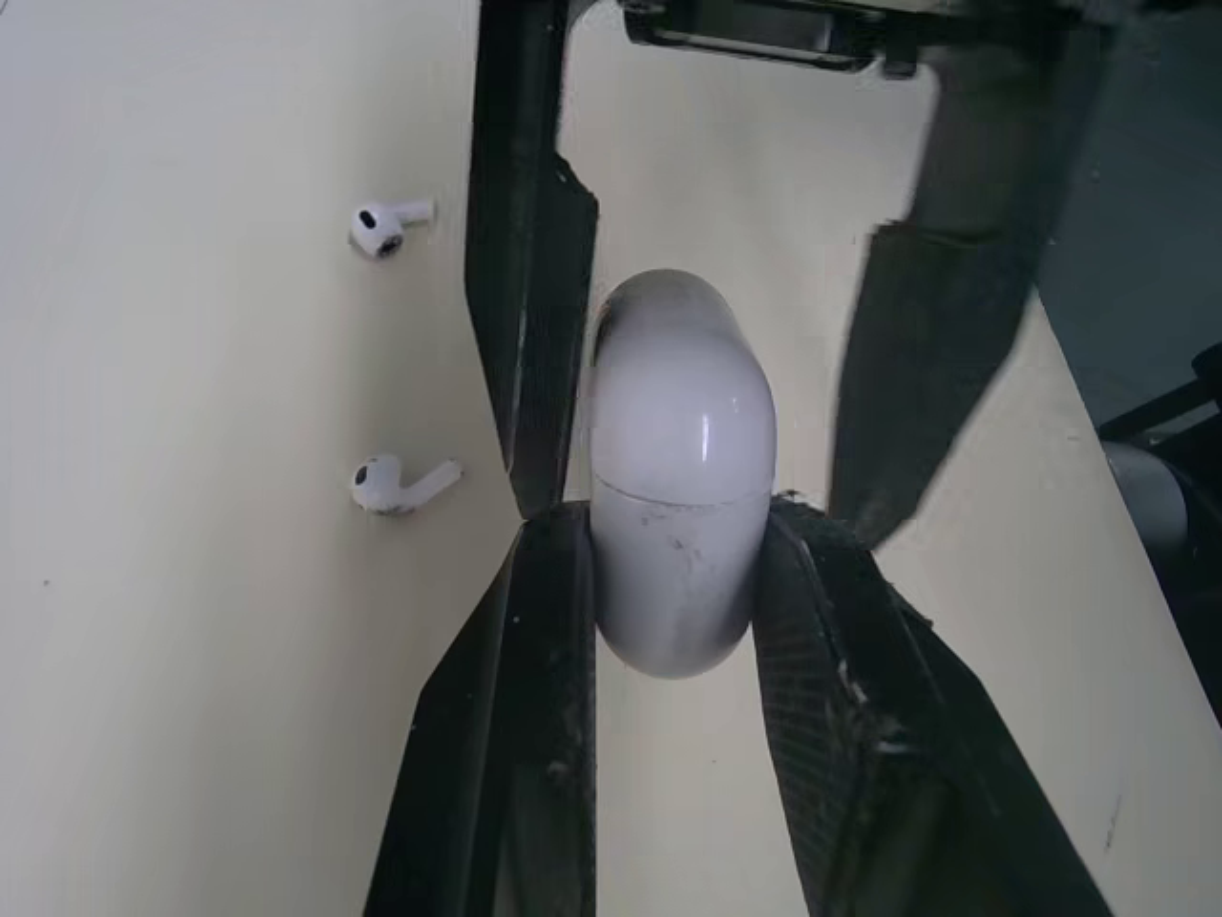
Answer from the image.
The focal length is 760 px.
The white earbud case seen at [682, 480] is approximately 2 centimetres in width.
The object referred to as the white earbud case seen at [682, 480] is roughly 5 centimetres long.
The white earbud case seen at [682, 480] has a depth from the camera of 8 centimetres.
